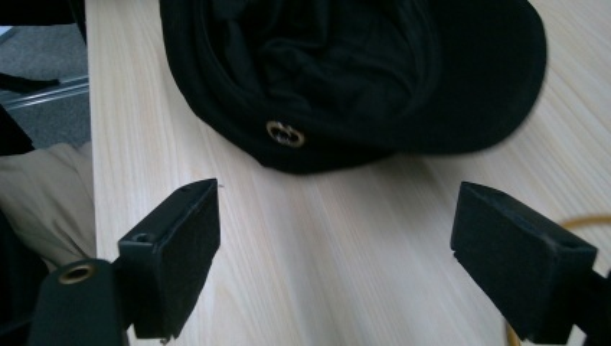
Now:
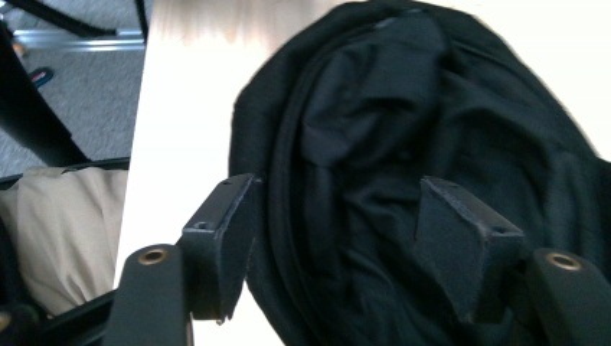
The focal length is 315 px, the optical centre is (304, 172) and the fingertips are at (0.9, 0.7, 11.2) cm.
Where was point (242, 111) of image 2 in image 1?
[164, 2]
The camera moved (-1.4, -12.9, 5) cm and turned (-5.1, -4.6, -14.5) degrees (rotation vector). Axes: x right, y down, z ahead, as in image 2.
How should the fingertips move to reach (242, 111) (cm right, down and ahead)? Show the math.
In image 1: (164, 2)
Lens distortion: small
Corrected for the turn = (164, 2) rotated by (5.1, 4.6, 14.5) degrees = (237, -59)
Disparity in y = -59 − 111 = -170 px
Pixels from centre = -59 − 172 = -231 px
Depth = (focal length × move down − pixels from centre × move ahead) ÷ disparity = (315 × (-12.9) − (-231) × 5) ÷ (-170) = (-4063.5 − (-1155)) ÷ (-170) = -2908.5 ÷ (-170) = 17.1 cm
Right of the camera = (x − centre x) × depth ÷ focal length = (242 − 304) × 17.1 ÷ 315 = -3.4 cm
Down from the camera = (y − centre y) × depth ÷ focal length = (111 − 172) × 17.1 ÷ 315 = -3.3 cm
From the fingertips = (right, down, depth) − fingertips = (-3.4, -3.3, 17.1) − (0.9, 0.7, 11.2) = (-4.3, -4.0, 5.9) cm
If I closed now, would that point be between the fingertips? no
